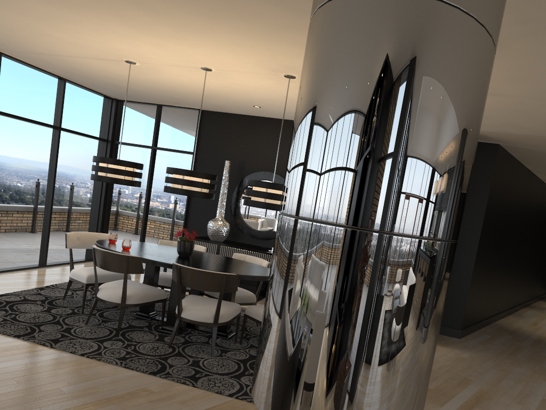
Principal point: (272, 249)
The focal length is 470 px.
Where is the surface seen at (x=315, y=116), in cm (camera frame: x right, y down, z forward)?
(12, -37, 129)

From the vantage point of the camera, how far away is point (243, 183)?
734cm

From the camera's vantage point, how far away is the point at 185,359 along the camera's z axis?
163 inches

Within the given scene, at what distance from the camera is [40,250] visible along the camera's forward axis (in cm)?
689

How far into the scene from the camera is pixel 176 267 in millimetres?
4303

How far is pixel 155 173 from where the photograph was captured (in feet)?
25.4

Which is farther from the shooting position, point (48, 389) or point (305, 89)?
point (48, 389)

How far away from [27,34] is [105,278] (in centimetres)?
255

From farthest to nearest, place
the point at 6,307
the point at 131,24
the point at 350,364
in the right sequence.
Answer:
the point at 6,307 > the point at 131,24 > the point at 350,364

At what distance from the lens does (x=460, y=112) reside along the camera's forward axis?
1.28 m

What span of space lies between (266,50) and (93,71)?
298 cm

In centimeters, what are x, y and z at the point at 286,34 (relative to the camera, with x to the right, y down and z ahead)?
(10, -160, 349)

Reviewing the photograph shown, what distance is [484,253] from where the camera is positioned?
6877 mm

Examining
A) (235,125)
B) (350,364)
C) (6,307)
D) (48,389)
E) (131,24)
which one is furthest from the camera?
(235,125)

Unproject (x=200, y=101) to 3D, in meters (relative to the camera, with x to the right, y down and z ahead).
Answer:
(-1.04, -2.14, 6.80)

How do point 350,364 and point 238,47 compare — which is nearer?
point 350,364

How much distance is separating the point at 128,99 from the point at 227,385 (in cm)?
556

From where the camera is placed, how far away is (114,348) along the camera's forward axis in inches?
162

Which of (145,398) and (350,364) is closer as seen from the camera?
(350,364)

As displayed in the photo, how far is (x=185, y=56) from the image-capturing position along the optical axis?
452cm

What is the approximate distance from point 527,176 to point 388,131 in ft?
26.9

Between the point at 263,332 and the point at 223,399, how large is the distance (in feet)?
7.34

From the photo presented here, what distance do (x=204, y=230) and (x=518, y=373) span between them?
4812 millimetres
